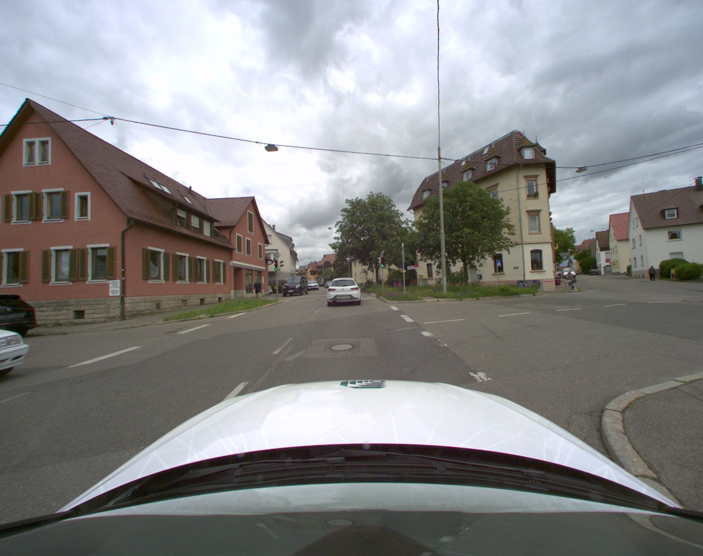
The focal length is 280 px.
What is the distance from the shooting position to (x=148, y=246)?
47.1ft

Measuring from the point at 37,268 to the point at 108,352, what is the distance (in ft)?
38.1

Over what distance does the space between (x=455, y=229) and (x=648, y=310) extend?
35.0ft

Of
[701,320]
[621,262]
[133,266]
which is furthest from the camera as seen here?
[621,262]

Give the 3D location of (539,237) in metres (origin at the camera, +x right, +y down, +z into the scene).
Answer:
(17.45, -3.74, 25.19)

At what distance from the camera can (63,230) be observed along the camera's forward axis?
43.9ft

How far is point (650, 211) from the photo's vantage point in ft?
121

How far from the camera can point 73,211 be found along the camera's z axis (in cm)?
1330

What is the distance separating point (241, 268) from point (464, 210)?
62.3 ft

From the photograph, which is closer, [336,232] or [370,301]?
[370,301]

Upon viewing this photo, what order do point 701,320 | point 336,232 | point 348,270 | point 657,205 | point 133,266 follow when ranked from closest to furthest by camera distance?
point 701,320 < point 133,266 < point 336,232 < point 657,205 < point 348,270

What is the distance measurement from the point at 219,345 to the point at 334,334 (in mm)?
2737

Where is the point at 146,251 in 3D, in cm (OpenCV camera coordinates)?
(-1022, -132, 1412)

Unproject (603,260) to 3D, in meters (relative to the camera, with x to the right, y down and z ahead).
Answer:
(66.55, -4.54, 71.12)

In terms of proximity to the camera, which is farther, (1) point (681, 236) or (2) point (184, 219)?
(1) point (681, 236)

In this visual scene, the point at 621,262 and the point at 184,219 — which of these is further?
the point at 621,262

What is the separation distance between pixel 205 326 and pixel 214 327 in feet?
1.81

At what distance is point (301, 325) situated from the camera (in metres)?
8.93

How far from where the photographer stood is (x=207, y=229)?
19.9 metres

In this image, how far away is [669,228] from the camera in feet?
114

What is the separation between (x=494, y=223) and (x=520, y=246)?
9342 mm

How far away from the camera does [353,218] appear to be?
101 ft

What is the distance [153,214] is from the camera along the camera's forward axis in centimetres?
1513
